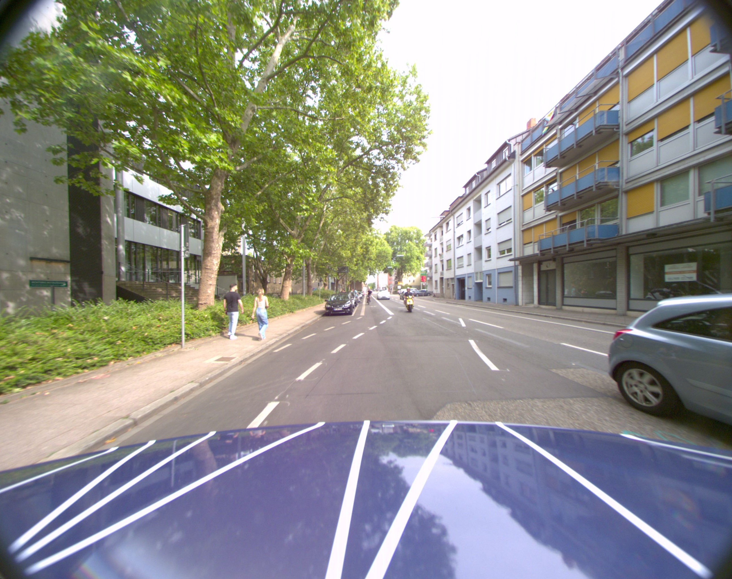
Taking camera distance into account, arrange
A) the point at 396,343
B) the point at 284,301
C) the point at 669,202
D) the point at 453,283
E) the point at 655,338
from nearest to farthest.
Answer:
the point at 655,338, the point at 396,343, the point at 669,202, the point at 284,301, the point at 453,283

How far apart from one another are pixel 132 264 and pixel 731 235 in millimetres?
32455

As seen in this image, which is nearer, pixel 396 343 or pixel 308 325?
pixel 396 343

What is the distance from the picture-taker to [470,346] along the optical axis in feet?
24.2

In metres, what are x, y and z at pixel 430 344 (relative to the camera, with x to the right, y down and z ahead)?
(1.90, 1.56, 7.72)

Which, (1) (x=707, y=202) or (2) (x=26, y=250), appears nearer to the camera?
(1) (x=707, y=202)

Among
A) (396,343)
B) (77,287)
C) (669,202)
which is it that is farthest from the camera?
(77,287)

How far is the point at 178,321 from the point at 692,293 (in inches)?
1078

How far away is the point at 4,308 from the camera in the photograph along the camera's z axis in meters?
9.19

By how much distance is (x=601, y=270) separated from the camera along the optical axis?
53.6ft

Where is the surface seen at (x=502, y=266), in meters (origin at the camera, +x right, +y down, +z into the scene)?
(12.27, -2.37, 23.29)

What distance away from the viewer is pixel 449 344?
301 inches

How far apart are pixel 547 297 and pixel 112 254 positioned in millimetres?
25977

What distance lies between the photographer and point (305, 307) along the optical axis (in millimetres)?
20781

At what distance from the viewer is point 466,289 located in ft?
105

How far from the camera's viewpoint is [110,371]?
5054 millimetres

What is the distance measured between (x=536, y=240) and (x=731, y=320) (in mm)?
19183

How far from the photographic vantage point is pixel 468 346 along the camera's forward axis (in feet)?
24.0

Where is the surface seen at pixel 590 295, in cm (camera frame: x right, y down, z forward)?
(1419, 20, 1634)

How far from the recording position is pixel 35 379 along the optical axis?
153 inches

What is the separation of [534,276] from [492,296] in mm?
6605

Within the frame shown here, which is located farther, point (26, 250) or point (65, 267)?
point (65, 267)

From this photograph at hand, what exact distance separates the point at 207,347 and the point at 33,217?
981 centimetres
